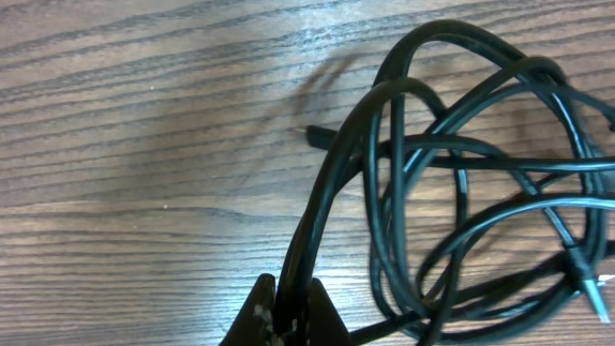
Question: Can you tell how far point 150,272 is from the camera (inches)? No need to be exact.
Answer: Somewhere near 7 inches.

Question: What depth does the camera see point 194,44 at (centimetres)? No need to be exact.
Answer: It's 16 centimetres away.

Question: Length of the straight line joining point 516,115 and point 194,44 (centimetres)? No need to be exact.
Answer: About 17 centimetres, straight-line.

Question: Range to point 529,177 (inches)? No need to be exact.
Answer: Estimated at 8 inches.

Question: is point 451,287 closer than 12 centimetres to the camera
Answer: nope

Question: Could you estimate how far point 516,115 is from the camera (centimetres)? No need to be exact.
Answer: Roughly 19 centimetres from the viewpoint.

